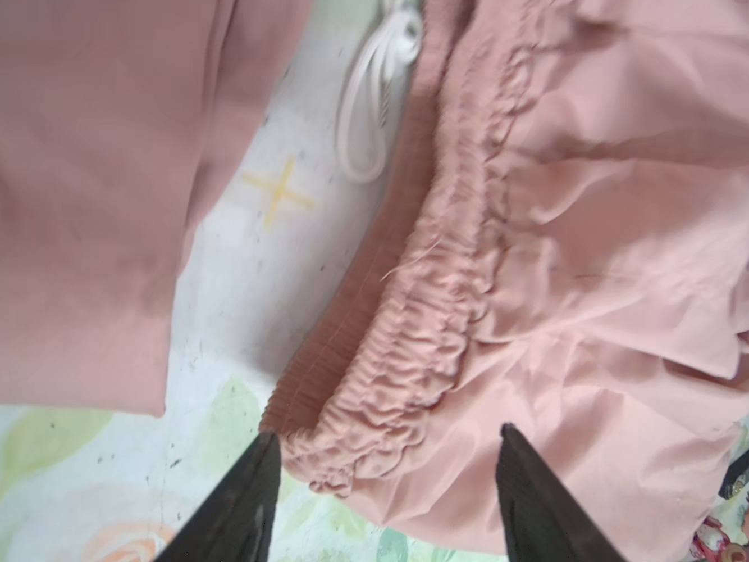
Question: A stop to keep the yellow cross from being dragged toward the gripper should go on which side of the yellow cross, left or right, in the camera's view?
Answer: right

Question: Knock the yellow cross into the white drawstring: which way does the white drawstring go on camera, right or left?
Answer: right

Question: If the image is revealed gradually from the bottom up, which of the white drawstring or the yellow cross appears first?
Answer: the yellow cross

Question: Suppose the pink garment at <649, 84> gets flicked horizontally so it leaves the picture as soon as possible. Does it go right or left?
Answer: right

